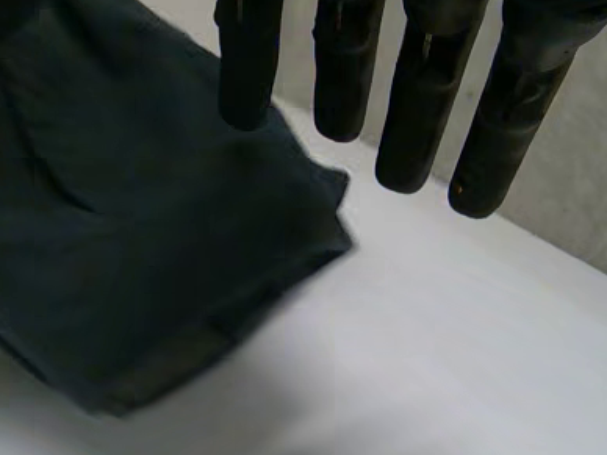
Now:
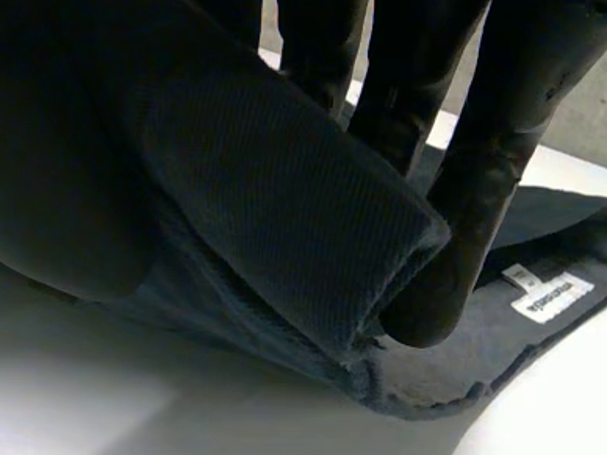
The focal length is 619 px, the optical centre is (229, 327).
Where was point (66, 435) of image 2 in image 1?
out of view
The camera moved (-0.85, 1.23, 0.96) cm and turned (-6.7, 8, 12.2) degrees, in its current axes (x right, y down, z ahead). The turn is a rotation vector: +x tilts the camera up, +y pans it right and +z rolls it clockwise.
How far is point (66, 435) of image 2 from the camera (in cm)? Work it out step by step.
Match in image 1: out of view, so can't triangulate
Estimated depth: about 18.0 cm
